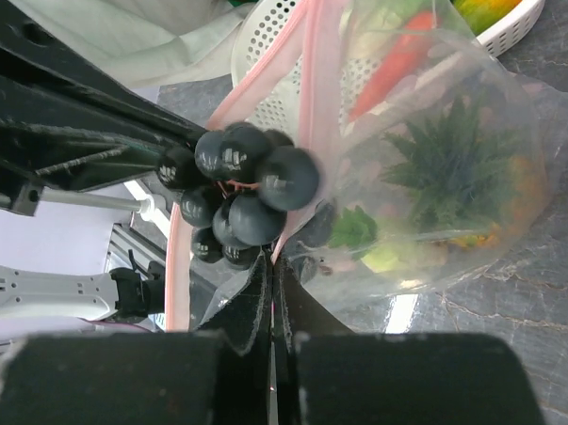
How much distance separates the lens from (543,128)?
0.34 metres

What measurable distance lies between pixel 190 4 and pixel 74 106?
0.53 metres

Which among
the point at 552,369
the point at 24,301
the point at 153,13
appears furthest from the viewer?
the point at 153,13

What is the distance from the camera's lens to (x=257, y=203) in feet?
0.45

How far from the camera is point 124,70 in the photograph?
0.42 meters

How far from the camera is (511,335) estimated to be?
1.131 feet

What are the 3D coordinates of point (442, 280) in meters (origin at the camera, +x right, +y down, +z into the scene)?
(0.164, 0.071, 0.381)

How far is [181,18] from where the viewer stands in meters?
0.56

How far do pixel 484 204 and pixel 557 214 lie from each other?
0.191 feet

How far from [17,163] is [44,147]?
0.042 ft

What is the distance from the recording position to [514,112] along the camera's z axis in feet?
1.15

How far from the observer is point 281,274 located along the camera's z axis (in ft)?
0.40

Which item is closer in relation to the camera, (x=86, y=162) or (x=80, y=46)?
(x=86, y=162)

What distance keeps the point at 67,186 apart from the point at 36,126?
5.5cm

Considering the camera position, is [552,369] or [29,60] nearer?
[29,60]

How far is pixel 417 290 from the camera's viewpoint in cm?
40.0

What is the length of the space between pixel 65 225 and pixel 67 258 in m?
0.08

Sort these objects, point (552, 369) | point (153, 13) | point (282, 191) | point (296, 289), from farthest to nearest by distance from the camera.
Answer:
1. point (153, 13)
2. point (552, 369)
3. point (282, 191)
4. point (296, 289)

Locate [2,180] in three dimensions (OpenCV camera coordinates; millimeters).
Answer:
(-131, -15, 168)

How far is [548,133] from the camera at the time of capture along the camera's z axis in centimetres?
33.9

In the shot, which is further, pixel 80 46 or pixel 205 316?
pixel 205 316

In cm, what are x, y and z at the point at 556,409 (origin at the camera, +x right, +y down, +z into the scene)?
(23.6, 17.1, 31.9)

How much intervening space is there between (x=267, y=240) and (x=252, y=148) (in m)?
0.04
